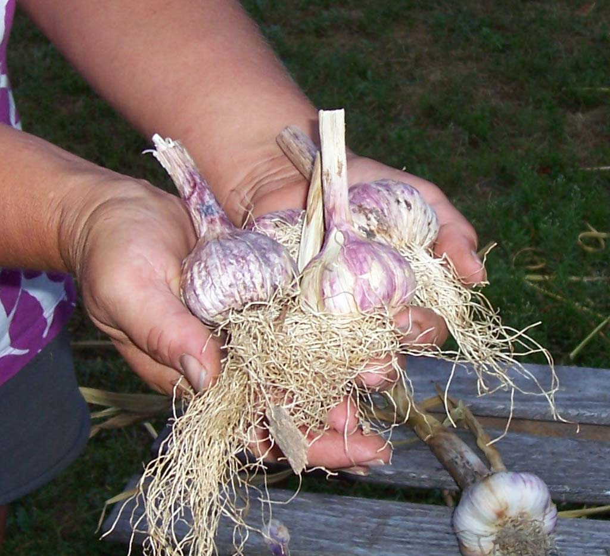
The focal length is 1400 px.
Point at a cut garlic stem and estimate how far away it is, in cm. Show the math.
Pixel: (312, 220)
Endpoints: (301, 271), (318, 153)
Span in the image = sqrt((318 - 301)^2 + (271 - 153)^2) = 119 px
Physical span ≈ 5.4 cm
Depth = focal length * physical span / span in the image = 1400 * 5.4 / 119 = 63.5 cm
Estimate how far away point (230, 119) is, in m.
0.684
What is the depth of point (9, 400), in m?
0.707
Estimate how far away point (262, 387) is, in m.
0.580
